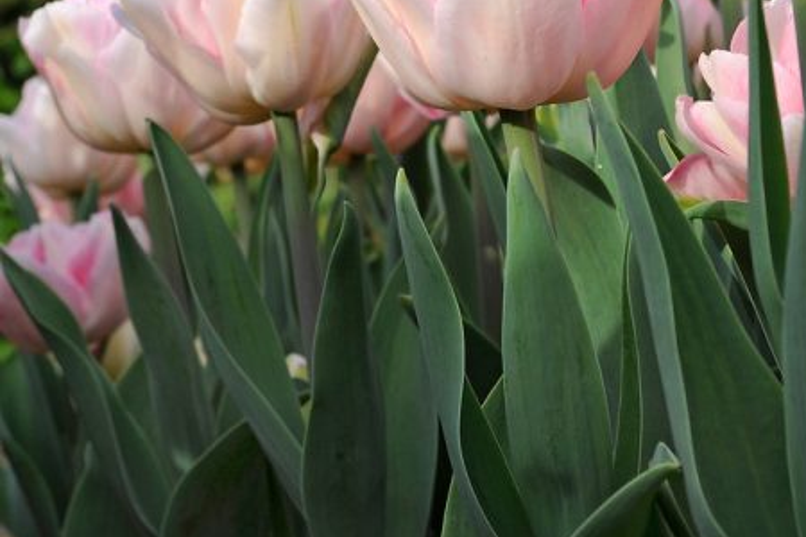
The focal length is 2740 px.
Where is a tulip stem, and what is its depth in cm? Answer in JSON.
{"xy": [300, 224], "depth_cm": 83.1}
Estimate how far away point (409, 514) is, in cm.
82.3
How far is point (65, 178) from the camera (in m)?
1.107
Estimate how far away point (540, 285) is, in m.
0.705
